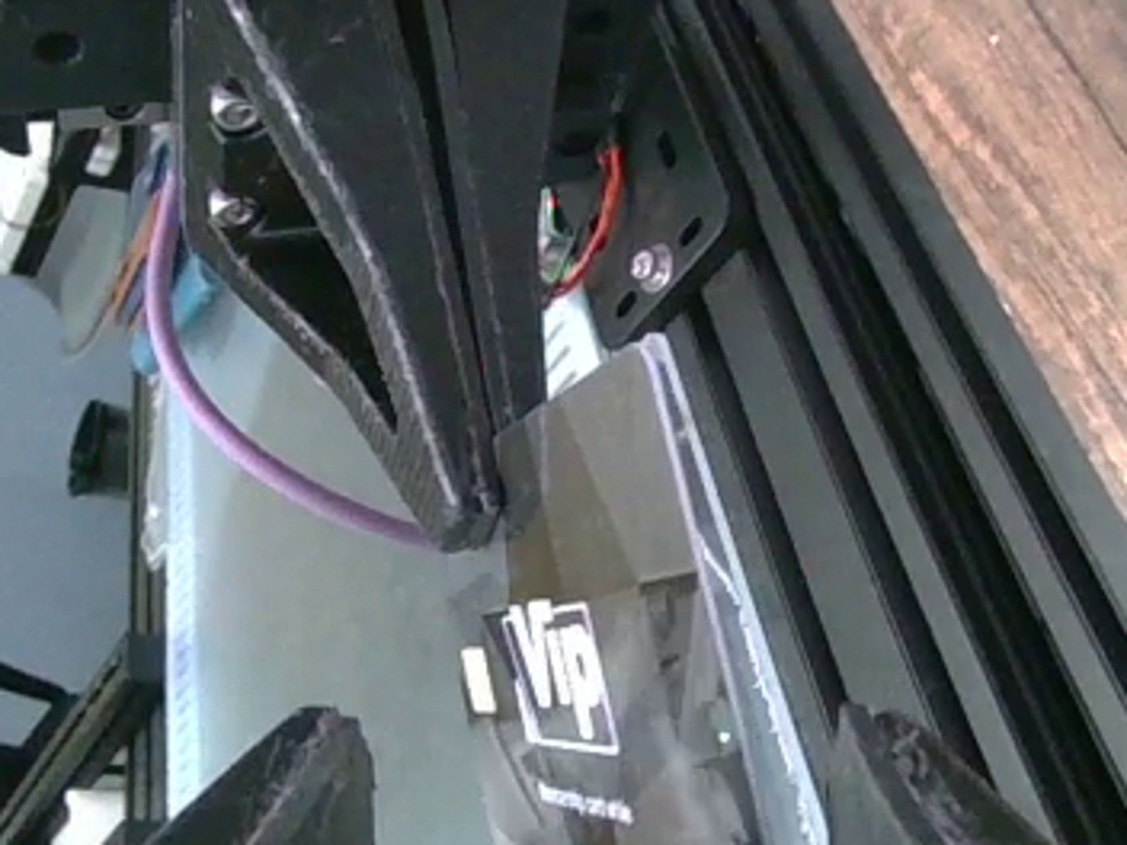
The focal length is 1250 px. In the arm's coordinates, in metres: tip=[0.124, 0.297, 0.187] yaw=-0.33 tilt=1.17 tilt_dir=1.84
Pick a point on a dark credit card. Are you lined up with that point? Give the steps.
Dark credit card: at (622, 795)
Where the gripper would land if lowered straight down: (709, 787)
Error right in the picture ≈ -0.019 m
Error up in the picture ≈ 0.001 m
Picture right, in the arm's axes = (cos(yaw), sin(yaw)) = (cos(-0.33), sin(-0.33)) = (0.946, -0.324)
Picture up, in the arm's axes = (-sin(yaw), cos(yaw)) = (0.324, 0.946)
Move = error right × picture right + error up × picture up = -0.019 × (0.946, -0.324) + 0.001 × (0.324, 0.946) = (-0.018, 0.007) m
Goal = tip + move = (0.124, 0.297) + (-0.018, 0.007) = (0.106, 0.304) m
Length of the move = √((-0.018)² + 0.007²) = 0.019 m
Lined up (within 0.02 m)? 0.019 < 0.02, so yes
